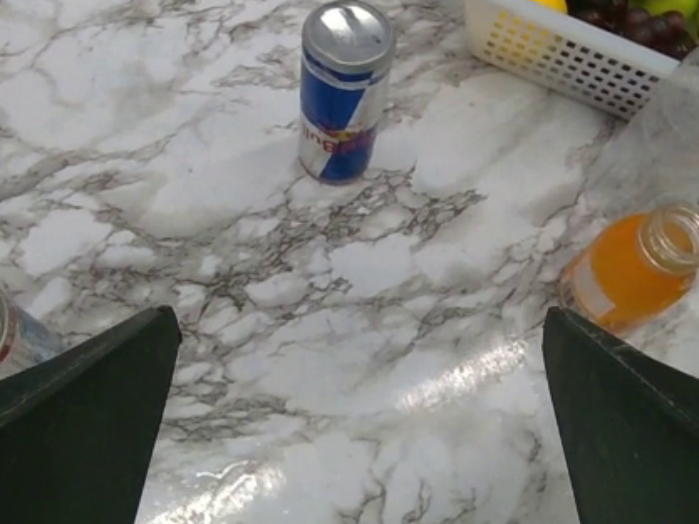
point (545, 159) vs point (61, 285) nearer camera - point (61, 285)
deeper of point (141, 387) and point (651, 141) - point (651, 141)
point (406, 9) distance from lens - 542 millimetres
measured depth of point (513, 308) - 449 millimetres
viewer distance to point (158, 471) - 393 millimetres
